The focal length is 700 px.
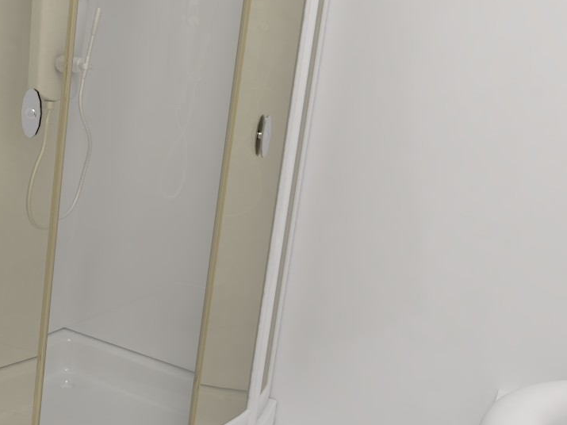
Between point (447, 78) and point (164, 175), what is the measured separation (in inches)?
38.6

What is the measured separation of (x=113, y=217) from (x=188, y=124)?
45 centimetres

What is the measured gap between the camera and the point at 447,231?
2051 mm

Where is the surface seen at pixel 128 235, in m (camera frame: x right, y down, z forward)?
(-0.55, 0.08, 2.47)

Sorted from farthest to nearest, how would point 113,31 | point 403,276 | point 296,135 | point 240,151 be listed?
point 113,31 > point 403,276 > point 296,135 > point 240,151

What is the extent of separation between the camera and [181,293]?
94.9 inches

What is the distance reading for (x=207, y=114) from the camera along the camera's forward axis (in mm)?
2292

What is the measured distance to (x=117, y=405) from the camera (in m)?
2.38

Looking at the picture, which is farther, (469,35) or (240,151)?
(469,35)

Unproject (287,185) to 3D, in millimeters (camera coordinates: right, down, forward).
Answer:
(10, -76, 1960)

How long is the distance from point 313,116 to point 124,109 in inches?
27.4

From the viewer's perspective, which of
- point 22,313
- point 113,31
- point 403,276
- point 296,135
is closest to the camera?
point 22,313

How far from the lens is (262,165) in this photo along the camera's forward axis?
185cm

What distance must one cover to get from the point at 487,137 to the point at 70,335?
1619 mm

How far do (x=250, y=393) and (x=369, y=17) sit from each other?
45.6 inches

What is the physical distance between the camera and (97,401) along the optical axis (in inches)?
93.9

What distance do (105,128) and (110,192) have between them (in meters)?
0.23

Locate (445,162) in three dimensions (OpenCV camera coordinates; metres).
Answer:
(0.46, -0.14, 2.03)

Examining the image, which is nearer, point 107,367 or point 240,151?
point 240,151

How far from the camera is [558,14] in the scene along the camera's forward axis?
188 centimetres

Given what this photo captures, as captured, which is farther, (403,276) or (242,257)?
(403,276)

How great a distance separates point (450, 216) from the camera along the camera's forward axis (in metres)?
2.05

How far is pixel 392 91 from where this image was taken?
2.07 meters
